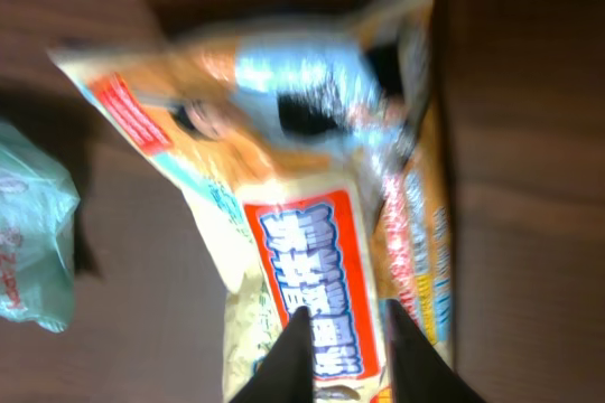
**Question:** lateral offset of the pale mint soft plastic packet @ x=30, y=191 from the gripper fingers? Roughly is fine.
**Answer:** Left by 6 in.

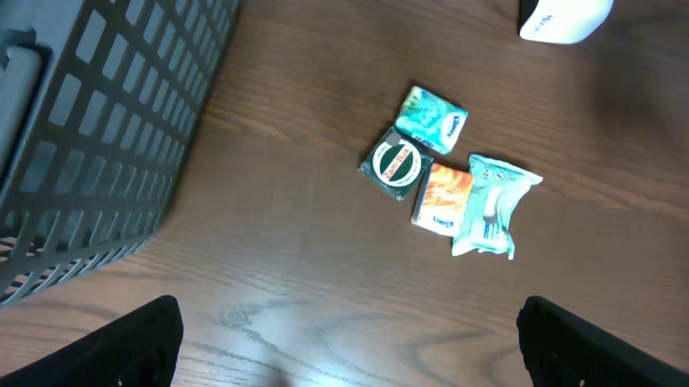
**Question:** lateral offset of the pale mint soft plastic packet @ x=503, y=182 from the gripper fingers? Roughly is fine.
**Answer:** Right by 7 in.

